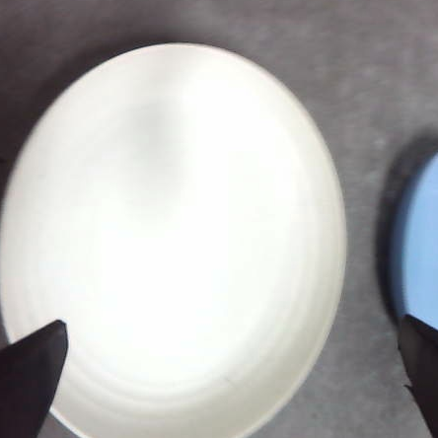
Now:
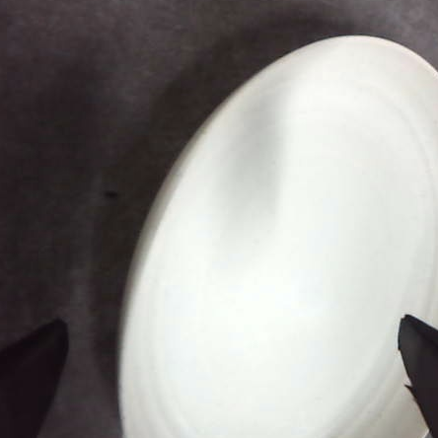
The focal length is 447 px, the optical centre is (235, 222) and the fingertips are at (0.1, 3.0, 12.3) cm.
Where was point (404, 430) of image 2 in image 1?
[290, 370]
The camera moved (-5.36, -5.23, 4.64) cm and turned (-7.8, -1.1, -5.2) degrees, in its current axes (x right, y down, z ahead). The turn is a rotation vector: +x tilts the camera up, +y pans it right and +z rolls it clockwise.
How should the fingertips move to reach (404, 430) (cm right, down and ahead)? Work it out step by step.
In image 1: (290, 370)
Lens distortion: small
Without the rotation = (290, 370) rotated by (7.8, 1.1, 5.2) degrees = (286, 310)
Parallax in y = 310 − 430 = -120 px
Pixels from centre = 310 − 222 = 88 px
Depth = (focal length × move down − pixels from centre × move ahead) / parallax = (447 × (-5.23) − 88 × 4.64) / (-120) = (-2337.81 − 408.32) / (-120) = -2746.13 / (-120) = 22.9 cm
Right of the camera = (x − centre x) × depth / focal length = (404 − 235) × 22.9 / 447 = 8.7 cm
Down from the camera = (y − centre y) × depth / focal length = (430 − 222) × 22.9 / 447 = 10.7 cm
Offset = (right, down, depth) − fingertips = (8.7, 10.7, 22.9) − (0.1, 3.0, 12.3) = (8.6, 7.7, 10.6) cm
Between the fingers? no
